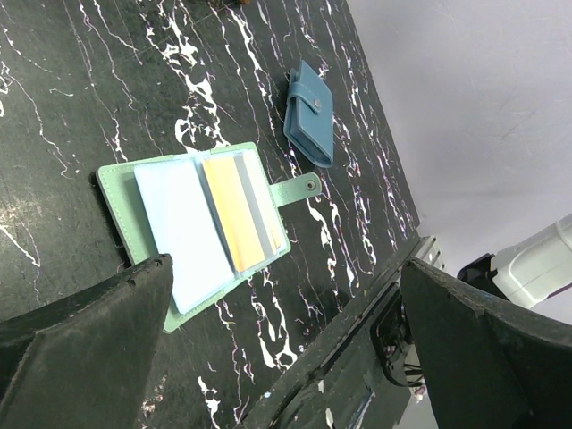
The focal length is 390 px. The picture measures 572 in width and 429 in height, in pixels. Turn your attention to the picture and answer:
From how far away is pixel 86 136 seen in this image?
22.4cm

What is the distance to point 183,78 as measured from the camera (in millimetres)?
304

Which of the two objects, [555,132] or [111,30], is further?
[555,132]

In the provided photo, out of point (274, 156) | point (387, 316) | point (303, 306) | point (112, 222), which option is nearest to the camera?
point (112, 222)

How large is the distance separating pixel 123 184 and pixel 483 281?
41.0cm

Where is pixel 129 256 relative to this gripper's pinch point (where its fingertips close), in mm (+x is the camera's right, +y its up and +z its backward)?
(-89, -5, -72)

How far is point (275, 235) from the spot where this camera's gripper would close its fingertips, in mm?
184

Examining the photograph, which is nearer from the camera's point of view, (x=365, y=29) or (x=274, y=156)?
(x=274, y=156)

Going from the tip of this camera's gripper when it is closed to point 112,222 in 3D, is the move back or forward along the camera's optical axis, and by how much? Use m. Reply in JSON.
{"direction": "forward", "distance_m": 0.075}

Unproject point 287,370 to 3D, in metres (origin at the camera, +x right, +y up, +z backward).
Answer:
(0.001, -0.130, -0.321)

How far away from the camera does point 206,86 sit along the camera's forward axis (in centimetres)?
32.4

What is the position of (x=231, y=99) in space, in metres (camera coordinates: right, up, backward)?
(-0.048, 0.103, -0.349)

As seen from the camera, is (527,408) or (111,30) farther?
(111,30)

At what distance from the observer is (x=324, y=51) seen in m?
0.565

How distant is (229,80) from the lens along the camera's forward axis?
0.353 m

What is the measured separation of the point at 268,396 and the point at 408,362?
282 mm

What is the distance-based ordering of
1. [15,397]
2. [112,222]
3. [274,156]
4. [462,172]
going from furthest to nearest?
1. [462,172]
2. [274,156]
3. [112,222]
4. [15,397]

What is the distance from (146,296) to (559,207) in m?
0.730

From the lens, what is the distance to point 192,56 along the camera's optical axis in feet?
1.047

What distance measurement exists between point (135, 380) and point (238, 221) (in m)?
0.186

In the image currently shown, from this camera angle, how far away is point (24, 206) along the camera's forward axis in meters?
0.188

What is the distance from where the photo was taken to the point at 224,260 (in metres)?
0.278

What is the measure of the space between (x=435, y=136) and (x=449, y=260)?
248 mm

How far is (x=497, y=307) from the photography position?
0.091 m

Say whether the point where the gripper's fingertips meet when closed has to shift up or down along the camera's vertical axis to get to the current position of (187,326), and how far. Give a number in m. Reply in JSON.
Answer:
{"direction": "down", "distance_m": 0.053}

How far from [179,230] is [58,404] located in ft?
0.573

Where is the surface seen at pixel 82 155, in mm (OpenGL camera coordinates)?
(-115, 33, -220)
